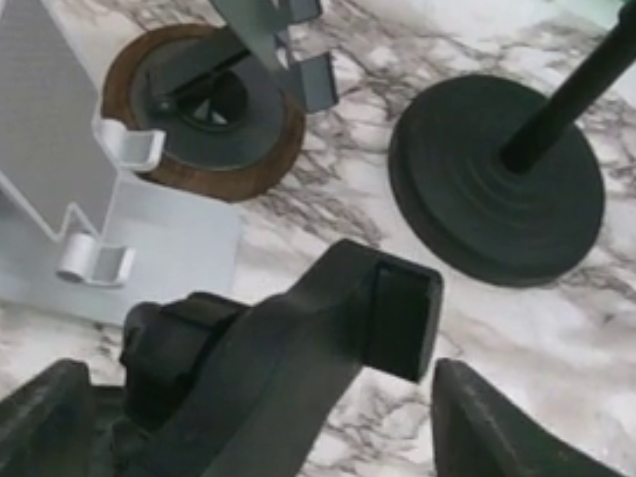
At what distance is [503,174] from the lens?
434 mm

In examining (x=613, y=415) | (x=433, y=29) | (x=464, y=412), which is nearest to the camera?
(x=464, y=412)

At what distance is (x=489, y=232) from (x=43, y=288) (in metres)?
0.199

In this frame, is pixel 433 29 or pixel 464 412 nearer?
pixel 464 412

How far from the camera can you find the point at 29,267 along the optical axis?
0.359m

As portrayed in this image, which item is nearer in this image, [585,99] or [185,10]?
[585,99]

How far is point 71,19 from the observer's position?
1.396ft

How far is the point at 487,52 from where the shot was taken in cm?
49.6

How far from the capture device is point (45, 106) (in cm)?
29.4

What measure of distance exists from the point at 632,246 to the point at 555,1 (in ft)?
0.511

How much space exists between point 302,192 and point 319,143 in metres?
0.029

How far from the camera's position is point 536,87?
1.624 feet

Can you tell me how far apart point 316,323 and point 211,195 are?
248 mm

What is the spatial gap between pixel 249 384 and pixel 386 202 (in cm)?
29.8

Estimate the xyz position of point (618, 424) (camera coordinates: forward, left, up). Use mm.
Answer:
(418, -137, -85)

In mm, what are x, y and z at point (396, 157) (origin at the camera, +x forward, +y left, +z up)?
(434, -37, 38)

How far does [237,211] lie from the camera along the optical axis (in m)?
0.400

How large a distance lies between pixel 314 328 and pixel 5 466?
6.8cm

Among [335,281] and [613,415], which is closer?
[335,281]

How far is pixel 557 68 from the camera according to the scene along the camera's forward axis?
506mm

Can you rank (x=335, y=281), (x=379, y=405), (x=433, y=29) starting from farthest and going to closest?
1. (x=433, y=29)
2. (x=379, y=405)
3. (x=335, y=281)

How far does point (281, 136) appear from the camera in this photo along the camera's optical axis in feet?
1.392

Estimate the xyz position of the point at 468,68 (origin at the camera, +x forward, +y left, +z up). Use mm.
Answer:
(487, -79, 89)
